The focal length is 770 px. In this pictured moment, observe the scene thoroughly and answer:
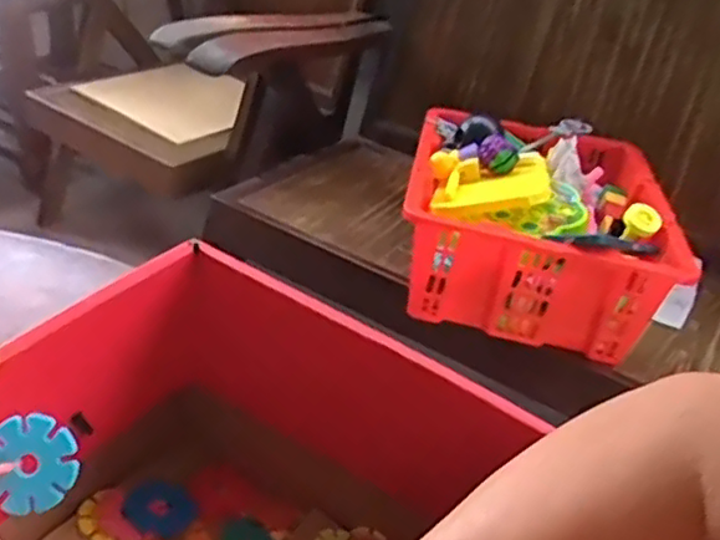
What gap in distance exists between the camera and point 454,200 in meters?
1.00

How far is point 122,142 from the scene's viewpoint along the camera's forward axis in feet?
4.19

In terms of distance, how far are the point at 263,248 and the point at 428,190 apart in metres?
0.28

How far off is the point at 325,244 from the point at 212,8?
2.552 ft

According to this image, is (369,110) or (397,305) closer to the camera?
(397,305)

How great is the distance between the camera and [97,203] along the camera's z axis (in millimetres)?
1590

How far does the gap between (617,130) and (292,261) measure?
0.61m

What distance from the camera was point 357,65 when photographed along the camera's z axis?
1377 mm

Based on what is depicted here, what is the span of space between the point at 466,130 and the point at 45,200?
0.93 m

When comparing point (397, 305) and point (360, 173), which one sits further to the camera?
point (360, 173)

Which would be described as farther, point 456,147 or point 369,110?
point 369,110

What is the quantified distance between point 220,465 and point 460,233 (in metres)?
0.47

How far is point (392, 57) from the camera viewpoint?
1.32 meters

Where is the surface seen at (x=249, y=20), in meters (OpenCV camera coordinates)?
(-0.178, -0.402, 1.237)

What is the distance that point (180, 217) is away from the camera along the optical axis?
62.56 inches

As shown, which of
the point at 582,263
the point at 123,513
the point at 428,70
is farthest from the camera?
the point at 428,70

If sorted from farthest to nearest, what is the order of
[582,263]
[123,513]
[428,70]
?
[428,70]
[582,263]
[123,513]

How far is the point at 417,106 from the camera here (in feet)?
4.31

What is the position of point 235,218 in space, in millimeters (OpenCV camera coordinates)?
(-185, -77, 1141)

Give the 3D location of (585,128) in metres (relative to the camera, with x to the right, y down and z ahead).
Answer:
(0.365, -0.229, 1.271)

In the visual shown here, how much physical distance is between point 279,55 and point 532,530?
1.08 meters

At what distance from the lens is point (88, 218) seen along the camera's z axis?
5.175ft

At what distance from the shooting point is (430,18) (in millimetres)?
1279
